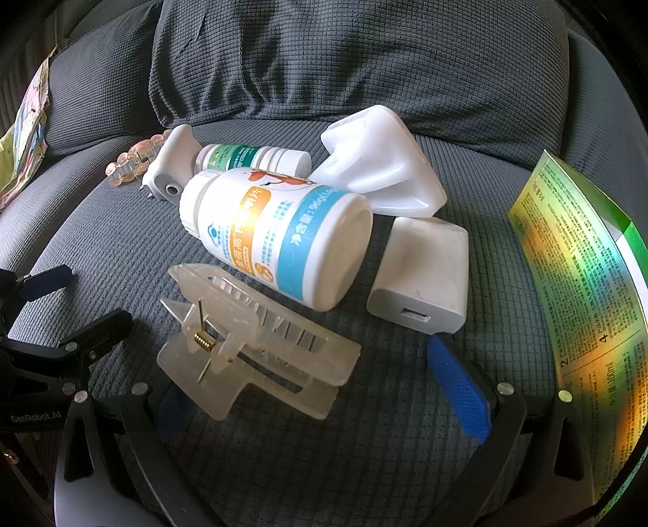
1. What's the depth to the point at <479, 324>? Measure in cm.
12.4
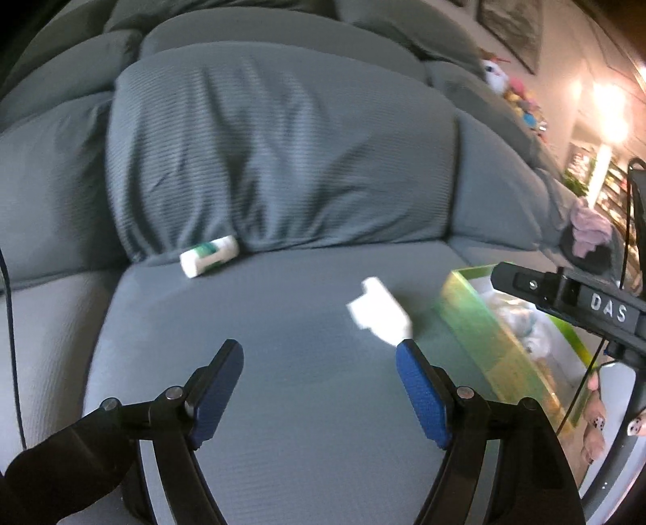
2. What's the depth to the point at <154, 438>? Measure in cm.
4.8
